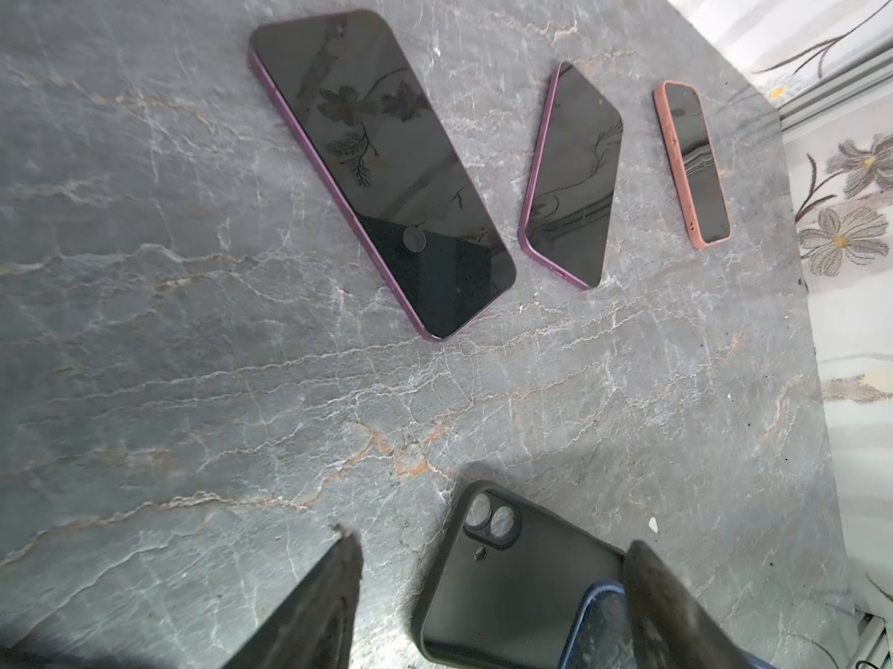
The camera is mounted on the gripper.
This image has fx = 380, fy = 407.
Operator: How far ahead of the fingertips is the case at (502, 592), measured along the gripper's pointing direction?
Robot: Approximately 6.1 cm.
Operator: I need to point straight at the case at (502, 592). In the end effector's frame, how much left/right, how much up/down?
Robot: 0.6 cm to the right / 11.2 cm down.
